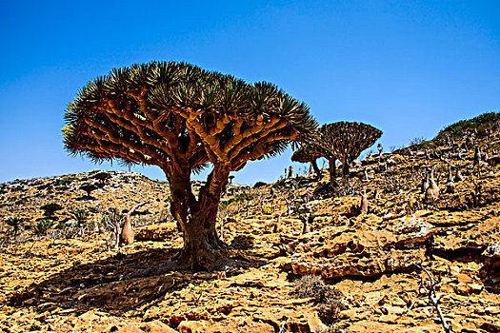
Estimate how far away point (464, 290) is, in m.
5.340
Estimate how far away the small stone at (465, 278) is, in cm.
569.1
